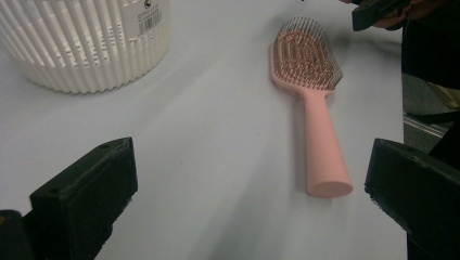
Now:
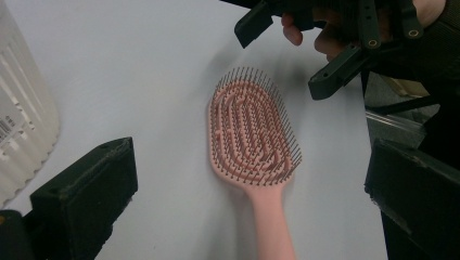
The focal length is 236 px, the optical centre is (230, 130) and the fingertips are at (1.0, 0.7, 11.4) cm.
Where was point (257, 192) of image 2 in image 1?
[308, 91]
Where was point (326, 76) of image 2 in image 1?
[366, 7]
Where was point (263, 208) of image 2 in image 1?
[311, 102]
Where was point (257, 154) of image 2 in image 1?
[308, 75]
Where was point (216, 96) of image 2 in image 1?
[278, 38]
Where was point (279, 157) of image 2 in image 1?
[324, 80]
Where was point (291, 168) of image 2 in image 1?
[333, 86]
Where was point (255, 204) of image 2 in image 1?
[305, 99]
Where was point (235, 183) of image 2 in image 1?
[291, 86]
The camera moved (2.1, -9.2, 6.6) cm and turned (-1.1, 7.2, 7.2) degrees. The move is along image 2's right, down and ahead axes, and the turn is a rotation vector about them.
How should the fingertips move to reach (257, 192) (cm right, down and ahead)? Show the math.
Match in image 1: (308, 91)
Lens distortion: small
Without the rotation = (308, 91) rotated by (1.1, -7.2, -7.2) degrees = (271, 80)
Shift in y = 80 - 192 = -112 px
Pixels from centre = 80 - 130 = -50 px
Depth = (focal length * move down - pixels from centre * move ahead) / shift = (236 * (-9.2) - (-50) * 6.6) / (-112) = (-2171.2 - (-330)) / (-112) = -1841.2 / (-112) = 16.4 cm
Right of the camera = (x - centre x) * depth / focal length = (257 - 230) * 16.4 / 236 = 1.9 cm
Down from the camera = (y - centre y) * depth / focal length = (192 - 130) * 16.4 / 236 = 4.3 cm
From the fingertips = (right, down, depth) - fingertips = (1.9, 4.3, 16.4) - (1.0, 0.7, 11.4) = (0.9, 3.6, 5.0) cm
If I closed now, would that point be between the fingertips? no
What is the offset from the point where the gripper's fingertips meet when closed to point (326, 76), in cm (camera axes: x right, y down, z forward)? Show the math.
Match in image 1: (366, 7)
Lens distortion: small
Without the rotation = (366, 7) rotated by (1.1, -7.2, -7.2) degrees = (315, -5)
Shift in y = -5 - 76 = -81 px
Pixels from centre = -5 - 130 = -135 px
Depth = (focal length * move down - pixels from centre * move ahead) / shift = (236 * (-9.2) - (-135) * 6.6) / (-81) = (-2171.2 - (-891)) / (-81) = -1280.2 / (-81) = 15.8 cm
Right of the camera = (x - centre x) * depth / focal length = (326 - 230) * 15.8 / 236 = 6.4 cm
Down from the camera = (y - centre y) * depth / focal length = (76 - 130) * 15.8 / 236 = -3.6 cm
From the fingertips = (right, down, depth) - fingertips = (6.4, -3.6, 15.8) - (1.0, 0.7, 11.4) = (5.4, -4.3, 4.4) cm
If I closed now, would that point be between the fingertips? no
